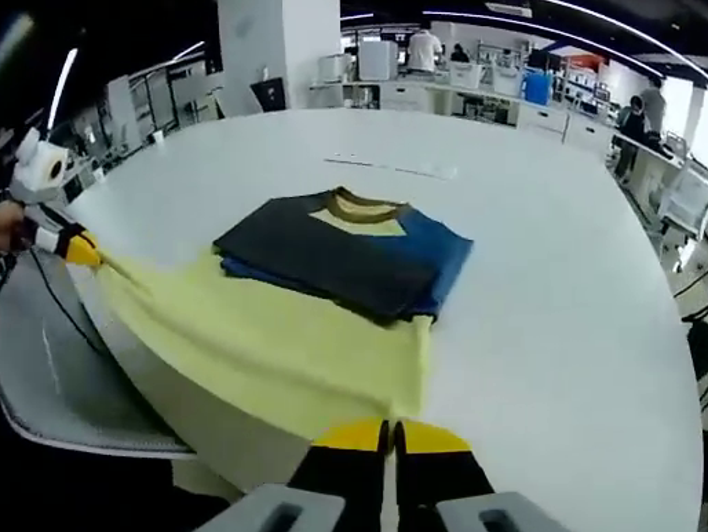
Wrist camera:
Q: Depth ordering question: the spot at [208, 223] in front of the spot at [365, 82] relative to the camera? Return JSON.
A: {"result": true}
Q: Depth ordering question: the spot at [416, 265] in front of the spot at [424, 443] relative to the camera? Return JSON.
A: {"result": false}
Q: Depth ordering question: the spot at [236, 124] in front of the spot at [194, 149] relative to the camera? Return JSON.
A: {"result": false}
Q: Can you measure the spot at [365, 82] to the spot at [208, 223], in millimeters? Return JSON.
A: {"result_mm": 2289}
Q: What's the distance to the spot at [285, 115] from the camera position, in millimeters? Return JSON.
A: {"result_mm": 1198}
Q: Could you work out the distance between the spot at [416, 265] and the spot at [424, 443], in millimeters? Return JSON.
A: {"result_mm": 259}
